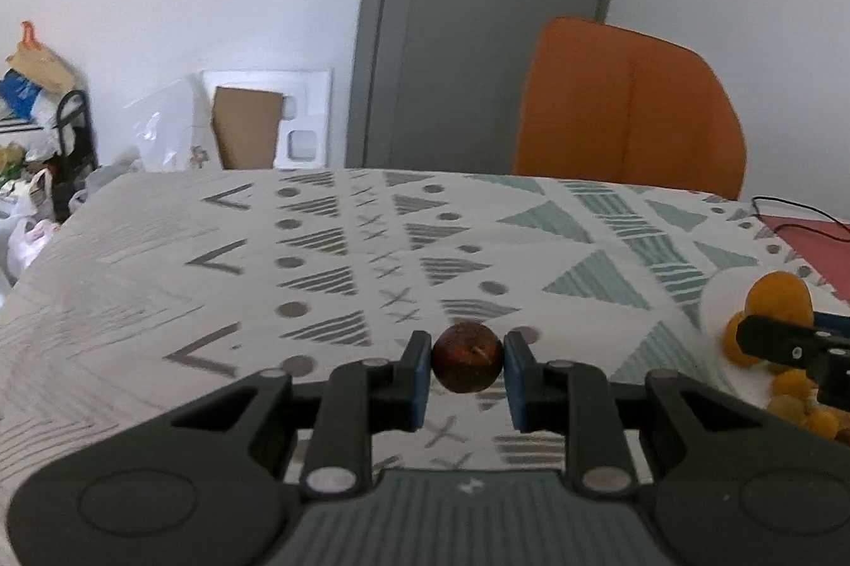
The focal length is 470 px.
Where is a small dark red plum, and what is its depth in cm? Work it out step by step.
Position in the image: (466, 356)
Endpoints: (466, 320), (466, 394)
Span in pixels = 394 - 320 = 74 px
Physical span ≈ 2.2 cm
Depth = focal length · physical span / span in pixels = 470 · 2.2 / 74 = 14.0 cm
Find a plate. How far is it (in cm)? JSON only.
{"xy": [721, 298], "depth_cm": 28.7}
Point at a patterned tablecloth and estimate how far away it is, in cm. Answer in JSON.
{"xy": [348, 264], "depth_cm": 30.3}
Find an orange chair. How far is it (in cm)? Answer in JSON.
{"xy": [630, 112], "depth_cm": 76.7}
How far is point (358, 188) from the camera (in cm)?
39.4
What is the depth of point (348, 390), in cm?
8.8
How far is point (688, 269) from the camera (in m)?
0.371
